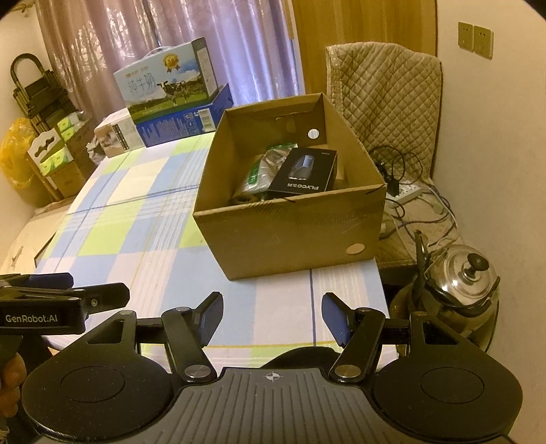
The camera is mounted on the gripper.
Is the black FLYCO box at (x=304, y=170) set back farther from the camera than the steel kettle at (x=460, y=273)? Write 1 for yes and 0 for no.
0
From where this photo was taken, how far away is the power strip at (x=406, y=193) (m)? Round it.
0.82 meters
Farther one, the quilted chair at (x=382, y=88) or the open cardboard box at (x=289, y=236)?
the quilted chair
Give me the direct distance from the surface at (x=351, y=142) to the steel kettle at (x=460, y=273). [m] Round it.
0.38 meters
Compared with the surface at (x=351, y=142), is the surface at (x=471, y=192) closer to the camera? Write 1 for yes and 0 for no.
0
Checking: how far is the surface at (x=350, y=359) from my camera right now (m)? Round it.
0.06 meters
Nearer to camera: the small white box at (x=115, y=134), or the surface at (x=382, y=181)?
the surface at (x=382, y=181)
